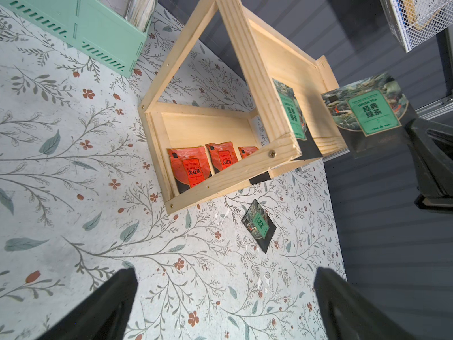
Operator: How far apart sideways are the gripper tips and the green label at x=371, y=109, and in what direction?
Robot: Maybe 16.8 centimeters right.
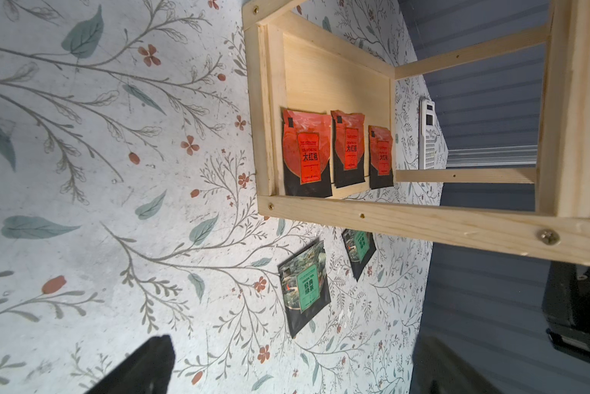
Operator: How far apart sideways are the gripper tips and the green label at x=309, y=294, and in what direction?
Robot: Maybe 2.4 centimeters right.
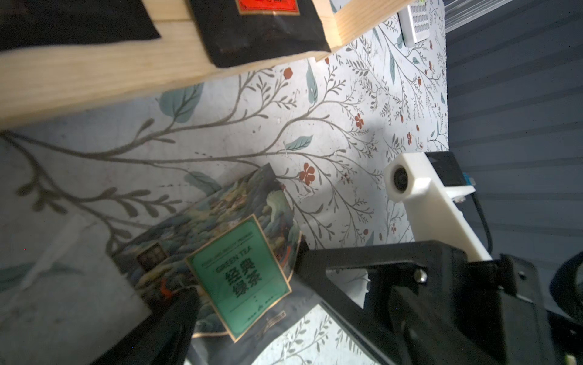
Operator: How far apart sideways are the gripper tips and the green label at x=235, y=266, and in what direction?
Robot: Maybe 3.0 centimeters left.
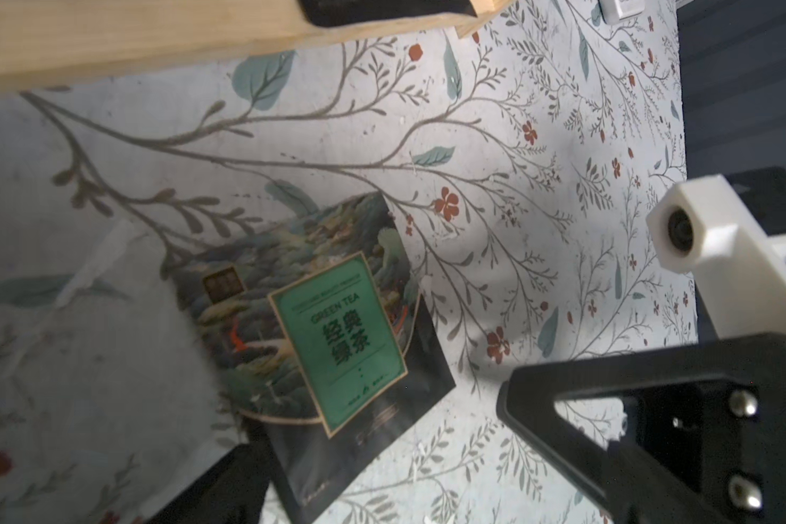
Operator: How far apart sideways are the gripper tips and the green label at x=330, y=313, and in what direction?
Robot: Maybe 3.6 centimeters left.
